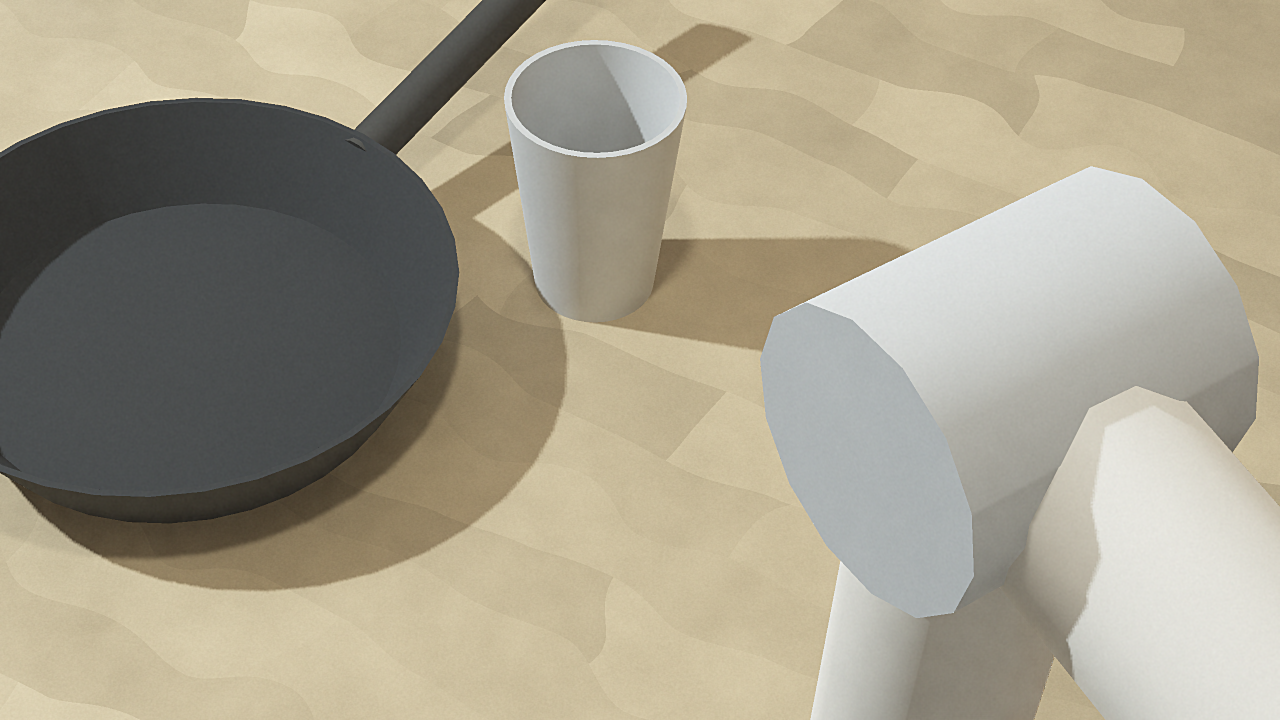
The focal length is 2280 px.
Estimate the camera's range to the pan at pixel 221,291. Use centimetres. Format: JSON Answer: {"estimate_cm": 101.5}
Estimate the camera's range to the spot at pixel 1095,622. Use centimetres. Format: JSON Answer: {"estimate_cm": 45.2}
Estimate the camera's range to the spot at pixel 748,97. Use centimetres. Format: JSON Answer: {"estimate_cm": 112.2}
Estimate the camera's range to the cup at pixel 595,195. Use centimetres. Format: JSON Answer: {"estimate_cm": 94.5}
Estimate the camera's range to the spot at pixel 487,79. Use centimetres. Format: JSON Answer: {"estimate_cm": 112.8}
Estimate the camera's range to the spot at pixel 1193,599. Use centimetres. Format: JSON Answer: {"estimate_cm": 44.2}
